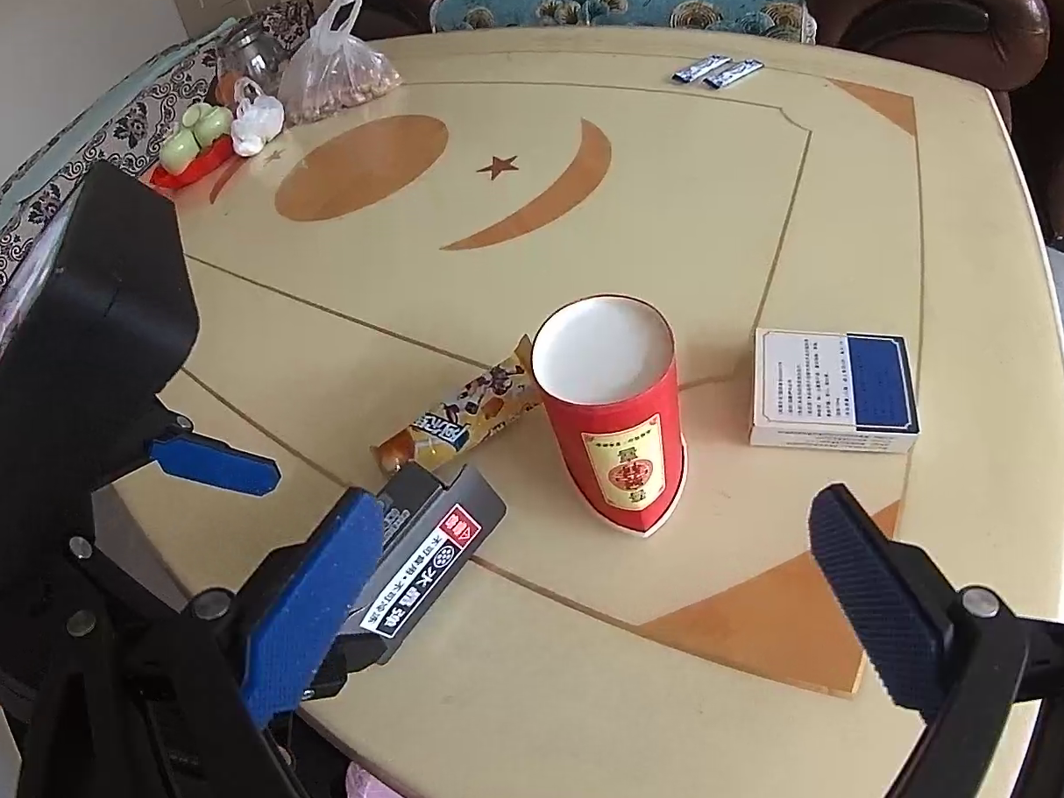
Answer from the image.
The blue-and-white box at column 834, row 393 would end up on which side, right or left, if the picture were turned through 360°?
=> right
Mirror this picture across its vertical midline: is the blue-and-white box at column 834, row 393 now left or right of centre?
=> left
